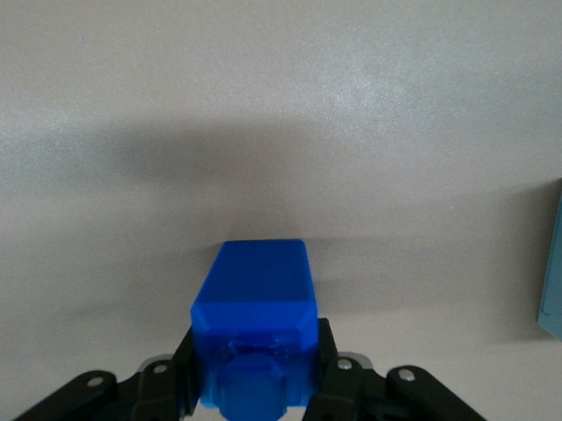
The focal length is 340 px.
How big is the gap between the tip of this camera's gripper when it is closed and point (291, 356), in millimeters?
39

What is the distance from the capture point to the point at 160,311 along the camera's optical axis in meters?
0.195

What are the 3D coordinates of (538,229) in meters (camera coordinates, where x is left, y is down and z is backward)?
(-0.143, 0.010, -0.188)

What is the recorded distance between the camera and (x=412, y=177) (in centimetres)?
18.0

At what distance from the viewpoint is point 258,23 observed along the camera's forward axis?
0.525ft

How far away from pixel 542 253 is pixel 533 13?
0.414 feet

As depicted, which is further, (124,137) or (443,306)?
(443,306)

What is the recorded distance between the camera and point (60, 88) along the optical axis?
165mm

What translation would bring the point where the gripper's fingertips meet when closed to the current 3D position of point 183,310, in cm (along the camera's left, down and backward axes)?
(4.9, 0.4, -4.0)

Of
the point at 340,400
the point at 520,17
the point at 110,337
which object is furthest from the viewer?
the point at 110,337

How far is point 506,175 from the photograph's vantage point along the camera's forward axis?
0.181 meters

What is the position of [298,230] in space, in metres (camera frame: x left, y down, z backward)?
(-0.007, 0.010, -0.185)

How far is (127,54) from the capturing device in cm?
16.2

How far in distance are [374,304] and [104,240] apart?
0.156 m

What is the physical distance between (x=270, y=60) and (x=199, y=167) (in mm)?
64

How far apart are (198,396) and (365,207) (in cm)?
11.9

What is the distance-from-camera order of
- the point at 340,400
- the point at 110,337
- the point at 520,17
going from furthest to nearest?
1. the point at 110,337
2. the point at 520,17
3. the point at 340,400

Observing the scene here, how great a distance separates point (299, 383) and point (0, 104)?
19.1 cm

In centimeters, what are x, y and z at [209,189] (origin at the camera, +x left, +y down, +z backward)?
(4.0, -1.1, -17.9)

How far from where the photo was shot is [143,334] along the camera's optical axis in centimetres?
19.8

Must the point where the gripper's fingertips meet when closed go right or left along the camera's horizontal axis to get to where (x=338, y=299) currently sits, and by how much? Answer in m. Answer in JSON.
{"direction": "right", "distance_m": 0.041}

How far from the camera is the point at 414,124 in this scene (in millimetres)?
173

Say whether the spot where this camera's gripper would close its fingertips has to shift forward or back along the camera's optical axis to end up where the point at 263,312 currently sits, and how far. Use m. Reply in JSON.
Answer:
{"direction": "back", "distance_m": 0.036}

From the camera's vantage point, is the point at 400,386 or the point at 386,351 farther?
the point at 386,351

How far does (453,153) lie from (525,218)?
0.190 ft

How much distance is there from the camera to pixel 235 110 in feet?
0.556

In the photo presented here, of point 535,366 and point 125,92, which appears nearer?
point 125,92
